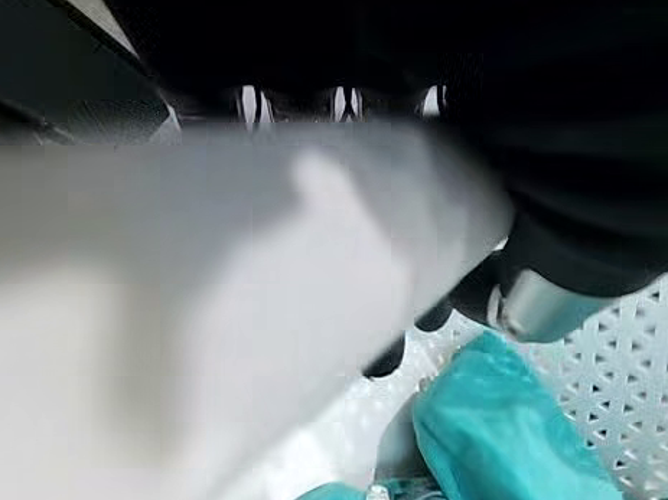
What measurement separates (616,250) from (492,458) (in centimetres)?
14.4

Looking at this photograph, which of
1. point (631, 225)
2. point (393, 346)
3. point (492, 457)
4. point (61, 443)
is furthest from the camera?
point (492, 457)

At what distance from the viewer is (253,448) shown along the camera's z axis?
0.188ft

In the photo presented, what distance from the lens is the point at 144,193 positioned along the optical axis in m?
0.056

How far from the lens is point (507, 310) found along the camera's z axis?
10.8 centimetres

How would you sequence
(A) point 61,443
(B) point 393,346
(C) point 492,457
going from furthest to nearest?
(C) point 492,457, (B) point 393,346, (A) point 61,443

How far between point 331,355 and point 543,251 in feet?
0.165

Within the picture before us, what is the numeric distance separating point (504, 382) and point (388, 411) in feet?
0.212

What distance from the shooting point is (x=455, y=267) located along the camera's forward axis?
0.079 metres

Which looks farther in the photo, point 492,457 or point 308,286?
point 492,457

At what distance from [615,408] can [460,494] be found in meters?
0.103

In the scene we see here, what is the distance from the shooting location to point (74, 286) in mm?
52

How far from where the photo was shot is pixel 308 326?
61mm

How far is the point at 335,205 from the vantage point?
0.211ft

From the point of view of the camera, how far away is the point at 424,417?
21.8cm

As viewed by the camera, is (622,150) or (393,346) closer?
(622,150)

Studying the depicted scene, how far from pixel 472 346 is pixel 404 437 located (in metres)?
0.066

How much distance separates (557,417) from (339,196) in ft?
0.721

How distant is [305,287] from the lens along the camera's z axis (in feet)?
0.198

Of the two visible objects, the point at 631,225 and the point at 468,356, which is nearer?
the point at 631,225

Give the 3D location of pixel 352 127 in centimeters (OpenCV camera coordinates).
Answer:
(0.3, -1.9, 7.1)

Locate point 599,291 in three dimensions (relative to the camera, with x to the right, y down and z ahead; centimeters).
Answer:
(5.3, 0.8, 8.8)

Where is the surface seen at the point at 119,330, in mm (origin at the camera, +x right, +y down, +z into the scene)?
(-24, 9, 52)
